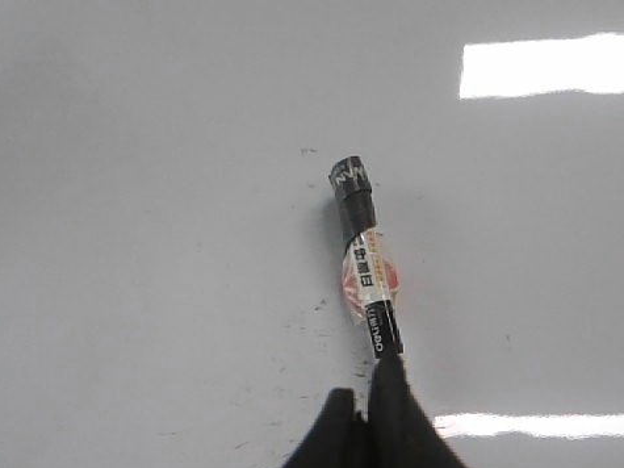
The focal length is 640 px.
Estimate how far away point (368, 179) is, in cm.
36.9
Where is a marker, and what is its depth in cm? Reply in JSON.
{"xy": [369, 276], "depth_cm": 32.7}
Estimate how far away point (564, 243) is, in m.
0.36
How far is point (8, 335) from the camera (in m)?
0.35
